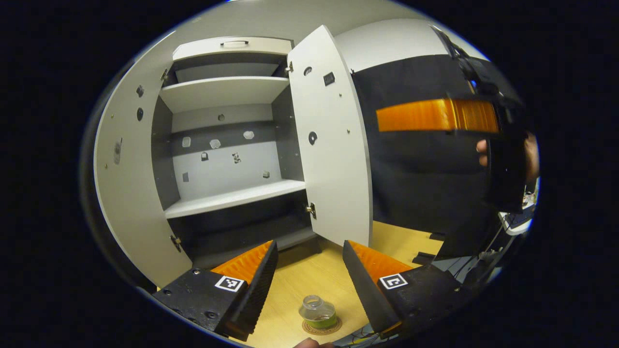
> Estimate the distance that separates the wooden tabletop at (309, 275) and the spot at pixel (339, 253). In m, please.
0.164 meters
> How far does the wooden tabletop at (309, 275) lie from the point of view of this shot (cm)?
43.7 centimeters
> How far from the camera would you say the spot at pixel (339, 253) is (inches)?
21.3 inches
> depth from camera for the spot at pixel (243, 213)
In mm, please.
621 millimeters
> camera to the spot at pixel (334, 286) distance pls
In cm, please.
36.3 centimeters
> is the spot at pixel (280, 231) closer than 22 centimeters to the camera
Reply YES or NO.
NO
